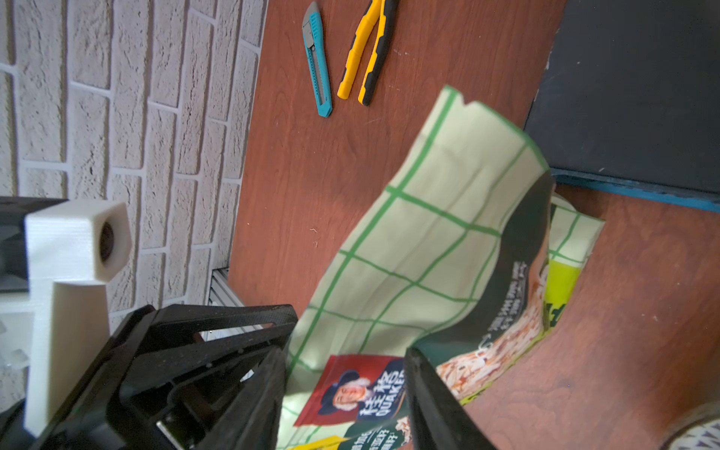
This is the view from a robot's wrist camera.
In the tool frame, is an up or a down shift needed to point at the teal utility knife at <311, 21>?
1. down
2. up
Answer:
2. up
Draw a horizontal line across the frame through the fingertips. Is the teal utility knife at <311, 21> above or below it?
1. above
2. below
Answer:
1. above
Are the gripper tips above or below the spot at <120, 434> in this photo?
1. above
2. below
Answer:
1. above
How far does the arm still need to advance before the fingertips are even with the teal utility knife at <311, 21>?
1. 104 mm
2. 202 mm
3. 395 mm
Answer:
3. 395 mm
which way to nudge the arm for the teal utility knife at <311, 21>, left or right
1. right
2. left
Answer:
2. left
